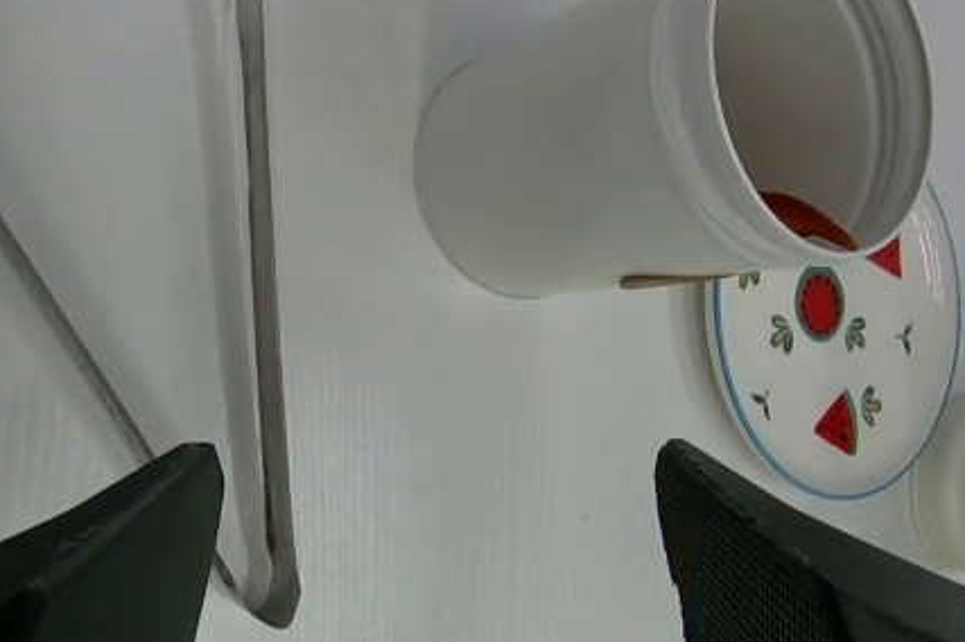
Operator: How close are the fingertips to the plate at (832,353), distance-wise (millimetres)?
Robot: Around 394 millimetres to the plate at (832,353).
